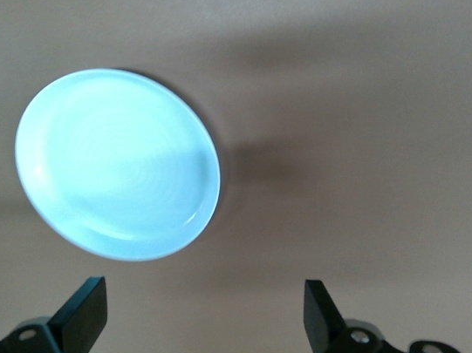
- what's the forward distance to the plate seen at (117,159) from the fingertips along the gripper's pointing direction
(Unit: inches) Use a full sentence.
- Along where the gripper points, the separation between its tips and the plate seen at (117,159) is 6.2 in.
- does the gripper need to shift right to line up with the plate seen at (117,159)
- No.
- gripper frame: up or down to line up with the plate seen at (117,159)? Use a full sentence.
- To aim directly at the plate seen at (117,159), the end effector must shift, in its own frame, up.
